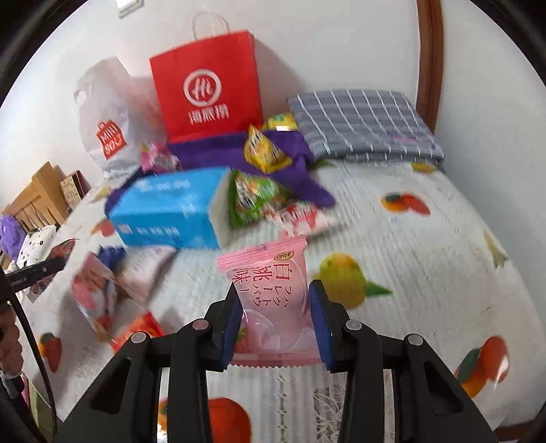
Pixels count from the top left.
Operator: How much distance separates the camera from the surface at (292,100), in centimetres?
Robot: about 43.0 centimetres
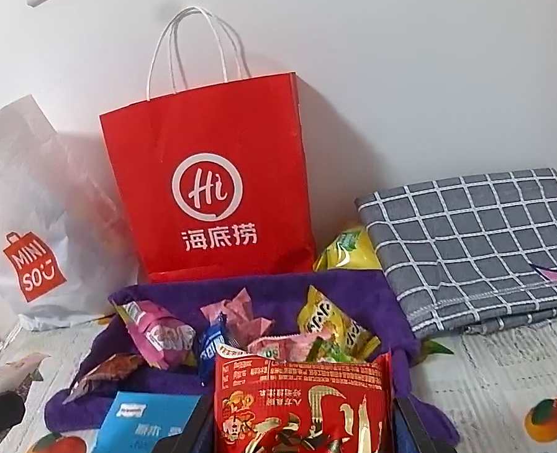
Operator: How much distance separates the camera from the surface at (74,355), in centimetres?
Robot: about 42.5 centimetres
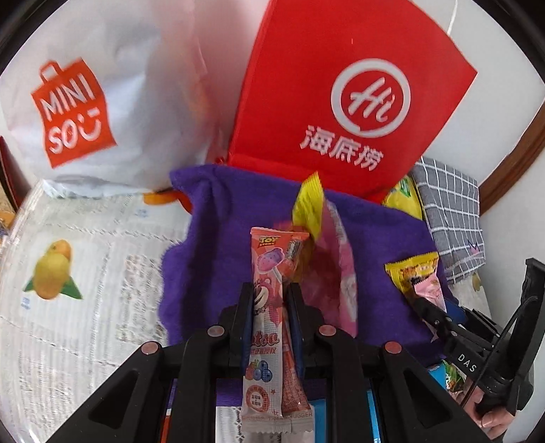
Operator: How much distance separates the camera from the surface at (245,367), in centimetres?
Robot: about 6.3 centimetres
